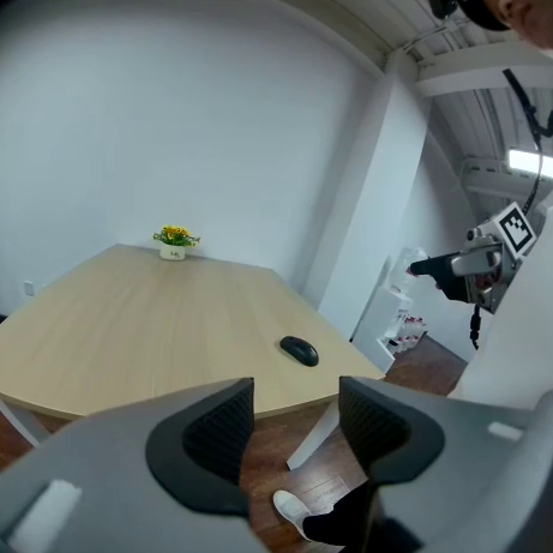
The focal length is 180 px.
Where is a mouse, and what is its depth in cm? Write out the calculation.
Position in the image: (300, 352)
Edges: (283, 338), (318, 362)
Apparent size = √((318 - 283)² + (362 - 338)²) = 42 px
Actual size ≈ 11.3 cm
Distance = focal length · actual size / apparent size = 180 · 11.3 / 42 = 48.4 cm
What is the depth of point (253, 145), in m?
0.893
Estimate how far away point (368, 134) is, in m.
1.047
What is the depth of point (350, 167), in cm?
118.6
